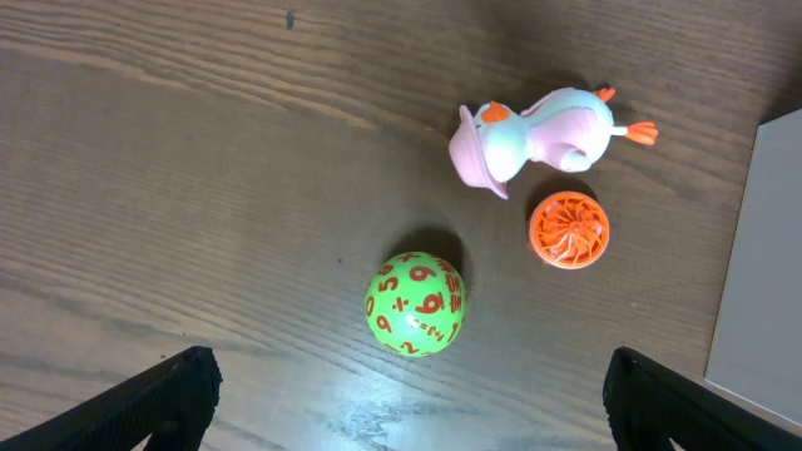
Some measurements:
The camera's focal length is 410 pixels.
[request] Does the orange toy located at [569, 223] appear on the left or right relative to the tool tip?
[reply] right
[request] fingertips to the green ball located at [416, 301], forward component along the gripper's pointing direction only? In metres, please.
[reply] 0.121 metres
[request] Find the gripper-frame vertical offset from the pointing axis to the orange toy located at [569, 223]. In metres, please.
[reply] down 0.045 metres
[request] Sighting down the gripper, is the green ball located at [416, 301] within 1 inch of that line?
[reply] nope
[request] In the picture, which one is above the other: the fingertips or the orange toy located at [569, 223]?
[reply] the orange toy located at [569, 223]
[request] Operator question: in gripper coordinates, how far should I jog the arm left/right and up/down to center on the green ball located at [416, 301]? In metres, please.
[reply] right 0.008 metres, down 0.070 metres
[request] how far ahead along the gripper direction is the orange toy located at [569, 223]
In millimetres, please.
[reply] 173 millimetres
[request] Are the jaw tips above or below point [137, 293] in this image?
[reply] below
